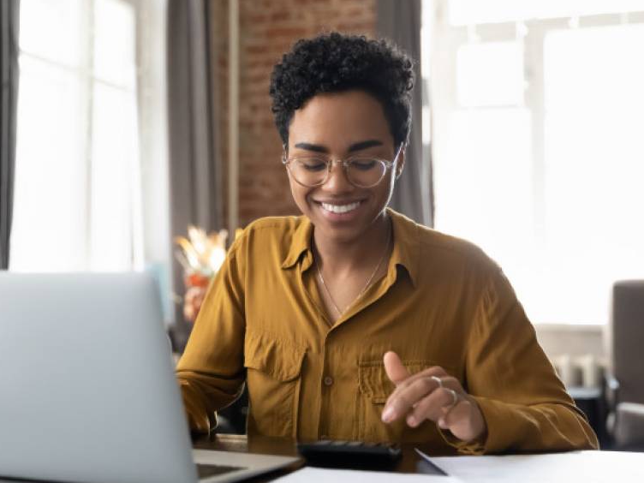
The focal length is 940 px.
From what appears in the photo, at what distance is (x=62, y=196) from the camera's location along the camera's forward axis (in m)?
4.04

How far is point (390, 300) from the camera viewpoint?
1.61 meters

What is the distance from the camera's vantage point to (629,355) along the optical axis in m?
3.56

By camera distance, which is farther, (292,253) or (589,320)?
(589,320)

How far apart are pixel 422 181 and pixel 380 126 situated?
3250 mm

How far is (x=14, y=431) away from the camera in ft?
3.48

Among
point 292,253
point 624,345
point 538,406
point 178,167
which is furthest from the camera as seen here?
point 178,167

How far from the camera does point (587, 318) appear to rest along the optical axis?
189 inches

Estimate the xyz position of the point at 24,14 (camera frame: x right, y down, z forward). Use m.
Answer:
(-1.21, -0.93, 3.76)

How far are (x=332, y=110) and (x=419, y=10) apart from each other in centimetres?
345

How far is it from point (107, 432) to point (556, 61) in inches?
172

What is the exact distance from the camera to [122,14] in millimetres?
4606

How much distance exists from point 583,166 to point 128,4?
2.46 m

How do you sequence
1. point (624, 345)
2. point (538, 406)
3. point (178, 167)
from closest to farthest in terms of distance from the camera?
point (538, 406) → point (624, 345) → point (178, 167)

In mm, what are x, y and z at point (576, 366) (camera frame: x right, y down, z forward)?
(1257, 619, 4703)

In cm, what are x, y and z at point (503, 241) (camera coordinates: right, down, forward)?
(95, 0, 496)

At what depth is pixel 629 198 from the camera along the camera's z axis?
189 inches

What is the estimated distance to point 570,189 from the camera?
4892mm

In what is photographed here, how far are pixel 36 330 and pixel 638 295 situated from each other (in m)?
3.00

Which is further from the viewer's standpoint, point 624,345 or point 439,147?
point 439,147

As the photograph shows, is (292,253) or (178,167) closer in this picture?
(292,253)

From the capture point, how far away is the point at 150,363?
95 centimetres

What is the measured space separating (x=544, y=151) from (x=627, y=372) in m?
1.69
